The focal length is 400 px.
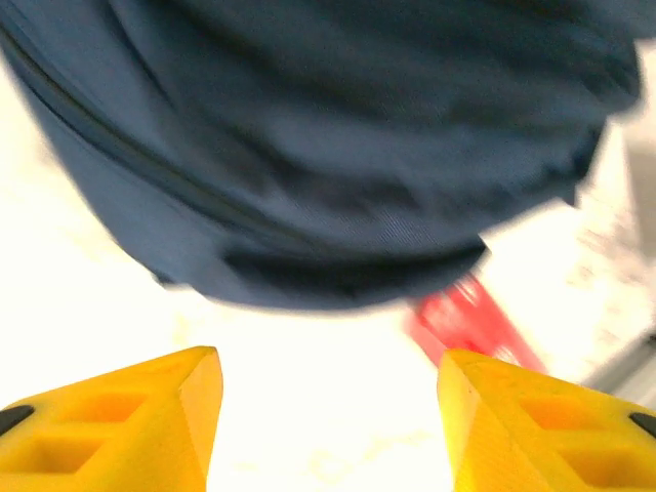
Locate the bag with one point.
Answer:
(338, 133)

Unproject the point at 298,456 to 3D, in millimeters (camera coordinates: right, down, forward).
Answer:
(-16, 120, 225)

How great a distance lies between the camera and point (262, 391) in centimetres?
21.7

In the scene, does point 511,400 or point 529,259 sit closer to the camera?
point 511,400

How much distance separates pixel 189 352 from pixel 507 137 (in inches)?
5.72

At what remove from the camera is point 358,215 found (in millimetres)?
149

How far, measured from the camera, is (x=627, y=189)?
1.527 ft

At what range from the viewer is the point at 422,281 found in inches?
7.76

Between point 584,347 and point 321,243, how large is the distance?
363 millimetres

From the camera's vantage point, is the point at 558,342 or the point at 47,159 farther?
the point at 558,342

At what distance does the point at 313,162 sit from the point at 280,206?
0.019 metres

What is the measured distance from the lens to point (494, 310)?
0.314 metres

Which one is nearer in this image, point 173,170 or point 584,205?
point 173,170

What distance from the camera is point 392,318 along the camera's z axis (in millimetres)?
267

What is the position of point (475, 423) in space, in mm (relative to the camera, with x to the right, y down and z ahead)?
(27, 33, 74)

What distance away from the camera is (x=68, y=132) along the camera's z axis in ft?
0.419

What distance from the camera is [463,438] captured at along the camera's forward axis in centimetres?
7.9

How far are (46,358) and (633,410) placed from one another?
0.199m
